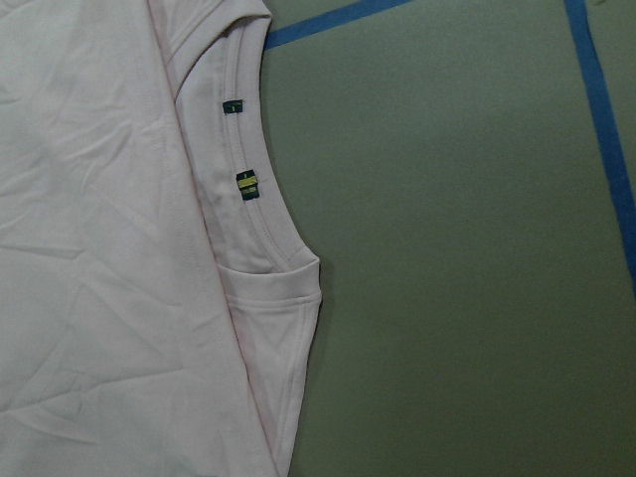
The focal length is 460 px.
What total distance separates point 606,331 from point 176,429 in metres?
0.256

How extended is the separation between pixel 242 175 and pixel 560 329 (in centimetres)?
19.8

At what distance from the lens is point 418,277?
25.8 cm

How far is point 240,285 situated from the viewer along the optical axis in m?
0.284

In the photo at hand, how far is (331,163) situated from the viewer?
27.2cm

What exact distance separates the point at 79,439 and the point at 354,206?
243mm

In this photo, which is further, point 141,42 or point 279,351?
point 141,42

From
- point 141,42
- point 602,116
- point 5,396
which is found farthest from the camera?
point 5,396

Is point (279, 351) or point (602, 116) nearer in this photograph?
point (602, 116)

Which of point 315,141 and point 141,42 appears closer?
point 315,141

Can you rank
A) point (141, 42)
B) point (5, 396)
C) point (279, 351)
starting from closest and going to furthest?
point (279, 351) < point (141, 42) < point (5, 396)

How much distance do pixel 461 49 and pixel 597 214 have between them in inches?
4.50

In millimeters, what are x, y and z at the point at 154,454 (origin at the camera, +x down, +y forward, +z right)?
(140, 296, -106)

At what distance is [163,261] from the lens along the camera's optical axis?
29.6 cm

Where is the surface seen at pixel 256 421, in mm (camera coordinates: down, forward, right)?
(112, 278, -38)

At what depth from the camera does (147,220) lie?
300 mm

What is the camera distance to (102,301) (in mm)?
308

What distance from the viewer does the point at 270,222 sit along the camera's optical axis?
28.0 centimetres

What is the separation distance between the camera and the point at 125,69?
30.4cm

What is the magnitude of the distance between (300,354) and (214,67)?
0.185 meters

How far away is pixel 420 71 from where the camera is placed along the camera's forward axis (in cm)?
26.0

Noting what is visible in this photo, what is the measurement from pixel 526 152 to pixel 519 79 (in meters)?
0.040

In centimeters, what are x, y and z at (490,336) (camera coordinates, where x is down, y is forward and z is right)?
(5.4, 24.8, 9.2)
